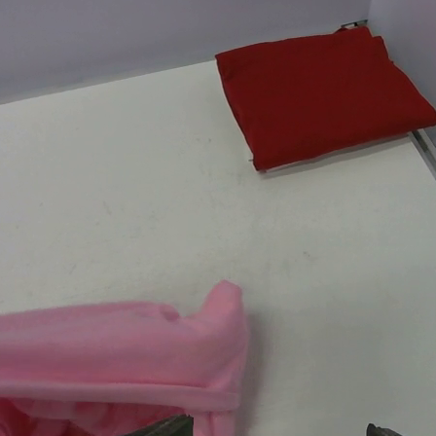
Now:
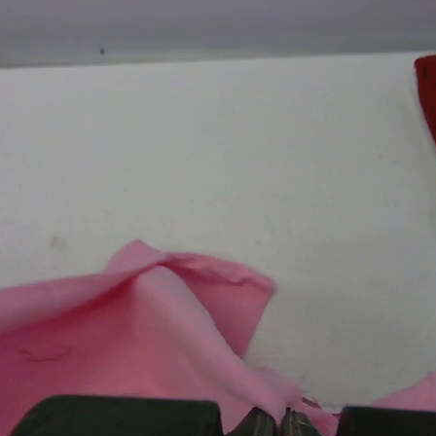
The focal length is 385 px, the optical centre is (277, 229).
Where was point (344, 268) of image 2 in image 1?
[167, 228]
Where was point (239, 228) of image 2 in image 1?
[81, 215]
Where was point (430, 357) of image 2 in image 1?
[238, 280]
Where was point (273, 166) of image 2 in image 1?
[109, 163]
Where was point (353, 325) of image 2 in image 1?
[176, 269]
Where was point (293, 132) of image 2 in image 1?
[124, 135]
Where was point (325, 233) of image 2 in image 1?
[151, 205]
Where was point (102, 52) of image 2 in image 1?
out of view
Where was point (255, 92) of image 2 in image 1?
[93, 110]
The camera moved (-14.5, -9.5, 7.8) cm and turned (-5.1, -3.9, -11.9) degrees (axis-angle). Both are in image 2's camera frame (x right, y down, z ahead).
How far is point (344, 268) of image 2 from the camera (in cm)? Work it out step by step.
Same point in image 1: (167, 228)
Lens distortion: small
Without the rotation = (167, 228) rotated by (5.1, 3.9, 11.9) degrees = (200, 174)
Disparity in x = 200 - 344 = -144 px
Pixels from centre = 200 - 277 = -77 px
Depth = (focal length * move right - pixels from centre * move ahead) / disparity = (385 * (-14.5) - (-77) * 7.8) / (-144) = (-5582.5 - (-600.6)) / (-144) = -4981.9 / (-144) = 34.6 cm
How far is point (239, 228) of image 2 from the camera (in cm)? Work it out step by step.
Same point in image 1: (81, 215)
Lens distortion: small
Without the rotation = (81, 215) rotated by (5.1, 3.9, 11.9) degrees = (121, 145)
Disparity in x = 121 - 239 = -118 px
Pixels from centre = 121 - 277 = -156 px
Depth = (focal length * move right - pixels from centre * move ahead) / disparity = (385 * (-14.5) - (-156) * 7.8) / (-118) = (-5582.5 - (-1216.8)) / (-118) = -4365.7 / (-118) = 37.0 cm
